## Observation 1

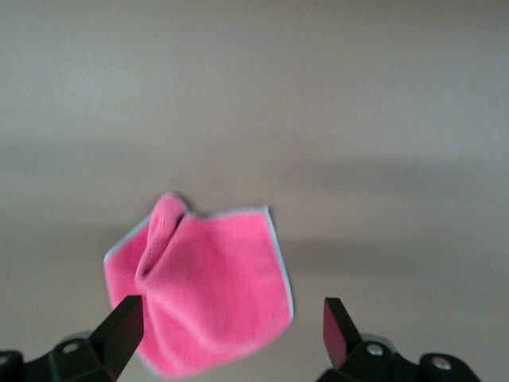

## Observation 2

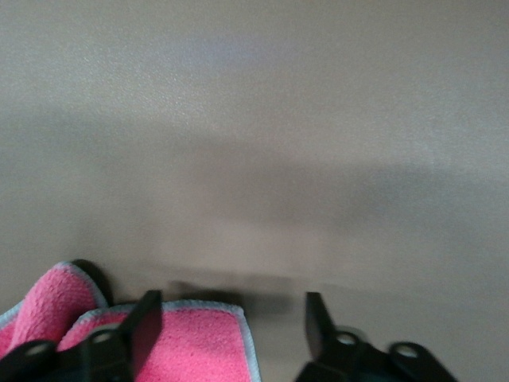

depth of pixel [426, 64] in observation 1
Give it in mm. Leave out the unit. 268
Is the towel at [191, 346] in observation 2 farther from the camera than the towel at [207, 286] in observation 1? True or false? False
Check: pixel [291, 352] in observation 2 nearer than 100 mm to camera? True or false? False
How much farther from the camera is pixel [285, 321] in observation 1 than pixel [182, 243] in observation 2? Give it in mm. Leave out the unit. 151
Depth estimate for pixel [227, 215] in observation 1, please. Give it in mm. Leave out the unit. 297
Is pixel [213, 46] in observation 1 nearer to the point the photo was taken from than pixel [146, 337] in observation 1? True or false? True
